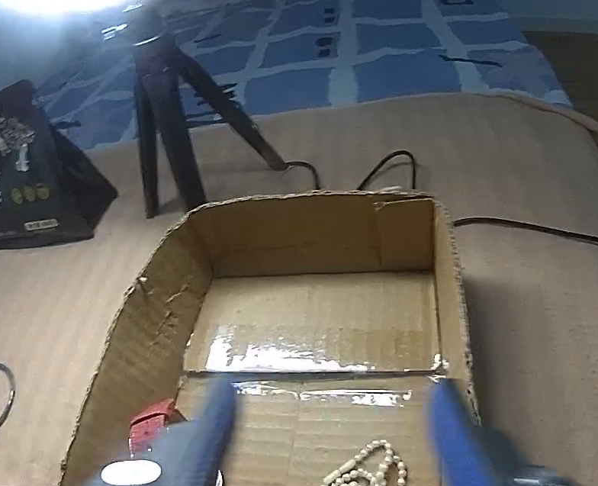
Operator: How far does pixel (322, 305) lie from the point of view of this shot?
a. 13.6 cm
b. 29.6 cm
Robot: b
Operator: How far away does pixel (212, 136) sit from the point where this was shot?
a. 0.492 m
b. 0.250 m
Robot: a
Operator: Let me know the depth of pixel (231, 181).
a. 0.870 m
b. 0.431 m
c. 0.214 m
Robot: b
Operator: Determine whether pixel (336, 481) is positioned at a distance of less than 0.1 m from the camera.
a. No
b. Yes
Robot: a
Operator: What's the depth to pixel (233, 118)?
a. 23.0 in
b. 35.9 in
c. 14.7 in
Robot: c
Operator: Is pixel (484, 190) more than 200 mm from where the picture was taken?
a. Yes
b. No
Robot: a
